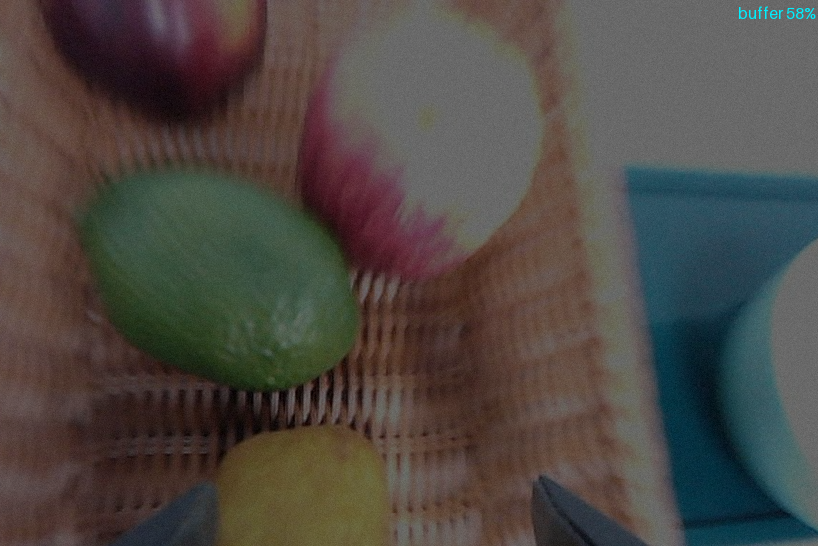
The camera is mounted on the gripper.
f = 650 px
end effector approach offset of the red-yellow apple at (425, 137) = 8.1 cm.
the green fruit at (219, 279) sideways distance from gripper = Left by 4.4 cm.
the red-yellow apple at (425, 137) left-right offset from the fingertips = Right by 1.2 cm.
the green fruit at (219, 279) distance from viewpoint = 17.6 cm.
